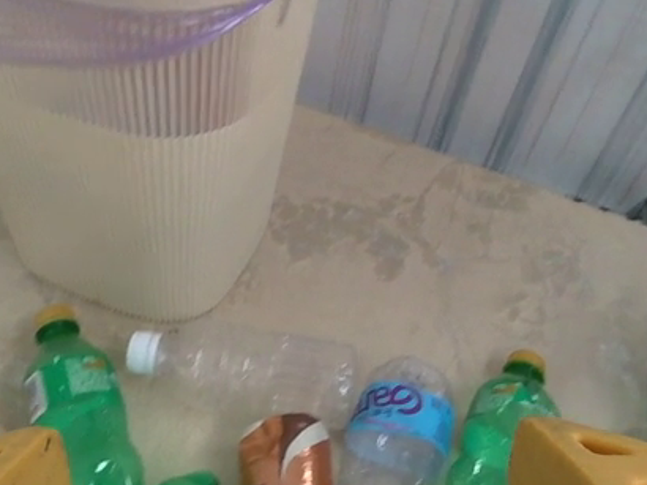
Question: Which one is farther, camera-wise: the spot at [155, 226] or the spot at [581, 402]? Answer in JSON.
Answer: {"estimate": "spot at [581, 402]"}

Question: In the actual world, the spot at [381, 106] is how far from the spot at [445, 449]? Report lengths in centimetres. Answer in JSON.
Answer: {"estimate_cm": 49.3}

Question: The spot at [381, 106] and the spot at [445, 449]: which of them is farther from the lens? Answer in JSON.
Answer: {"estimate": "spot at [381, 106]"}

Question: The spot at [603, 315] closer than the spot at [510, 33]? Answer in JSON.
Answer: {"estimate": true}

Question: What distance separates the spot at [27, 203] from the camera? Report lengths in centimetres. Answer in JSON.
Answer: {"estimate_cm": 43.2}

